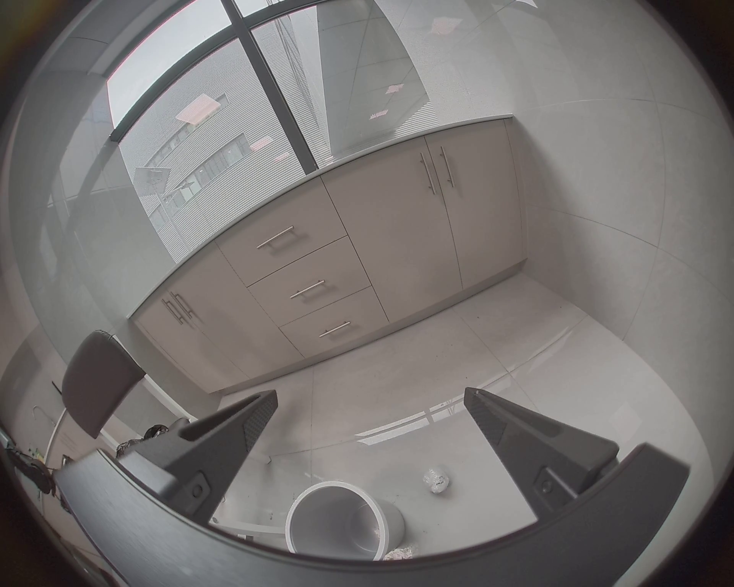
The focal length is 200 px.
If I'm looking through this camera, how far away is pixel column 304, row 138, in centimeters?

83.1 cm

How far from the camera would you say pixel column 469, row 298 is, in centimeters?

97.1 cm

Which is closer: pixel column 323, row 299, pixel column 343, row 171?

pixel column 343, row 171

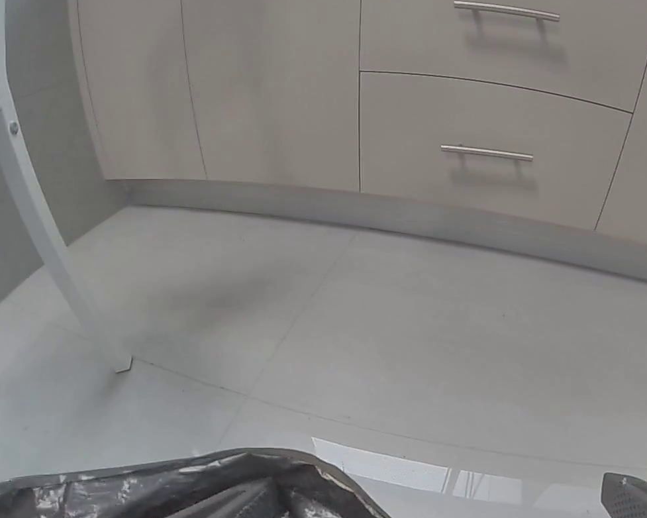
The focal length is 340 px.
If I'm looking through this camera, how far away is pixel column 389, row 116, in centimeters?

57.2 cm

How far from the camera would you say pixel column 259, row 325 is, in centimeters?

55.1 cm

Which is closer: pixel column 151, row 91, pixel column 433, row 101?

pixel column 433, row 101

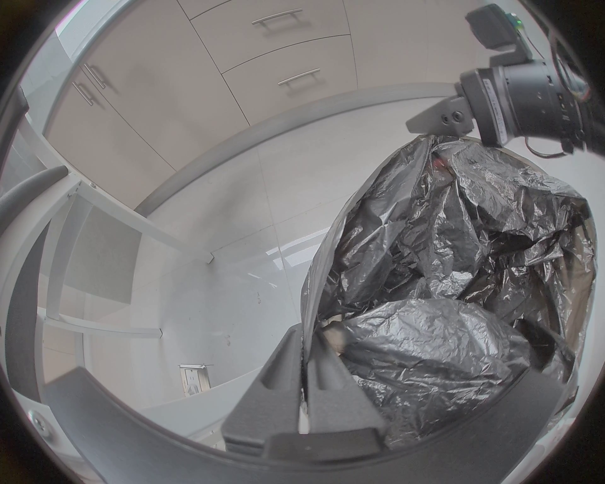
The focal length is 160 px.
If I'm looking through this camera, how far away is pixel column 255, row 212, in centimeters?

48.1 cm

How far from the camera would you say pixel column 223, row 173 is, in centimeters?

62.9 cm

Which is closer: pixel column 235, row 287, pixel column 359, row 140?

pixel column 235, row 287

